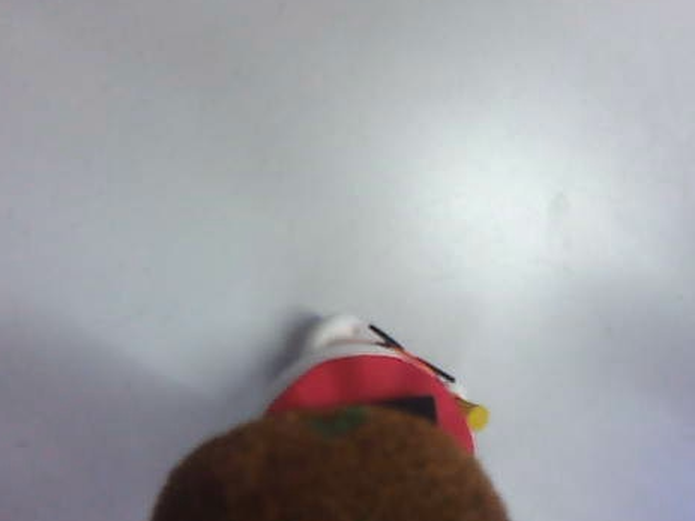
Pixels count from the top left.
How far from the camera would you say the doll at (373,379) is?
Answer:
15.4 centimetres
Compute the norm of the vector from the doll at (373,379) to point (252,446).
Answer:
7.2 centimetres
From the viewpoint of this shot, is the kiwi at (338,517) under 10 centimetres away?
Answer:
yes
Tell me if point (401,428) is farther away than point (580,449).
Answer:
no
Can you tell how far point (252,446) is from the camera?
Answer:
8.5 centimetres
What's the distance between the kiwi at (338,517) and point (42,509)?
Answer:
14.7 centimetres
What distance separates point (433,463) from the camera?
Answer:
7.8 centimetres
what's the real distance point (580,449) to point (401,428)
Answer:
14.4 centimetres
